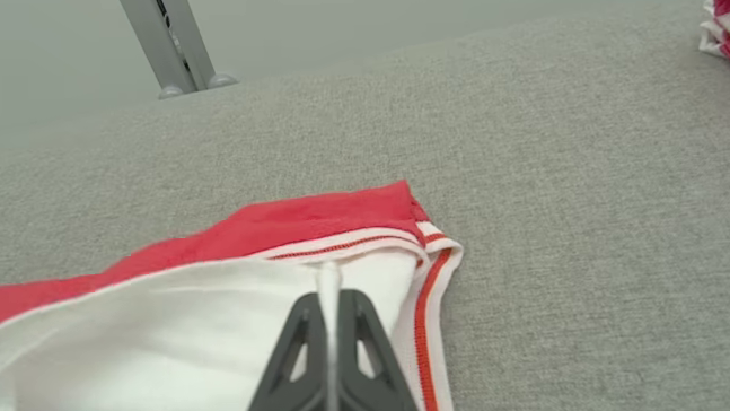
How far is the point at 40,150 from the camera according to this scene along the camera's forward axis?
35.0cm

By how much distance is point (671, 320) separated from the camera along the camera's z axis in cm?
17.1

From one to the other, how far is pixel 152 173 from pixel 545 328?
0.693ft

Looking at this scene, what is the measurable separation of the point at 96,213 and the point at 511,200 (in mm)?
195

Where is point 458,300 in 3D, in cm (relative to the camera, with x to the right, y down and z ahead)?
(3.1, 3.2, 18.8)

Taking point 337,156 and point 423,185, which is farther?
point 337,156

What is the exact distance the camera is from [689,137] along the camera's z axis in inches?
9.32

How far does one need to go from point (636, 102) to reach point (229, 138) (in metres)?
0.200

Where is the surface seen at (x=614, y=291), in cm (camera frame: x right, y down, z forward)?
(7.8, 2.8, 18.2)

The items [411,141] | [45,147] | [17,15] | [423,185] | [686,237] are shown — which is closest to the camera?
[686,237]

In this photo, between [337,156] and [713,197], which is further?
[337,156]

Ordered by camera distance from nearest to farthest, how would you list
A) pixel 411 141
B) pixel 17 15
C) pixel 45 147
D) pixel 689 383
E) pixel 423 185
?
pixel 689 383 → pixel 423 185 → pixel 411 141 → pixel 45 147 → pixel 17 15

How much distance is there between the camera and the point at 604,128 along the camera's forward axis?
0.251 meters

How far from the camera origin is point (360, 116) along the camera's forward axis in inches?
11.76

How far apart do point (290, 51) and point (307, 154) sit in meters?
0.469

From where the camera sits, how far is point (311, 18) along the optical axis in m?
0.687

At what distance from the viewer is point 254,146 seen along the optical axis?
0.960ft

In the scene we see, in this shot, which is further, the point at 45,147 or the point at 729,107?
the point at 45,147

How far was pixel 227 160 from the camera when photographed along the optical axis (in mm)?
285

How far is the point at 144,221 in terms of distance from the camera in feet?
0.829

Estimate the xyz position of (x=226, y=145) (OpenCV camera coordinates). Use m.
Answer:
(-0.075, -0.033, 0.301)

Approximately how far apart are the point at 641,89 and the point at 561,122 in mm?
44

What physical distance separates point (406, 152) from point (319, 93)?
0.328ft
